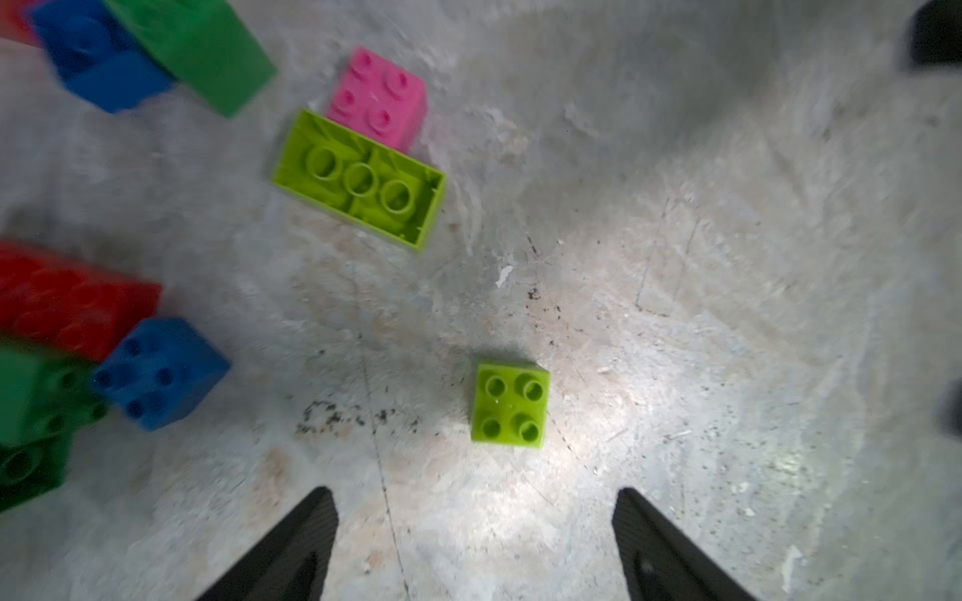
Question: Would you be wrong to say the blue brick near 158,374 is in neither the centre nor the right of the picture?
Answer: no

Question: If x-coordinates increased from the right edge toward the left edge, would the blue brick near 158,374 have a higher x-coordinate than the pink four-stud brick near 379,105?
Answer: yes

Question: From the camera's view, which way, right or left, would the gripper need to slide to meet the pink four-stud brick near 379,105?
Answer: left

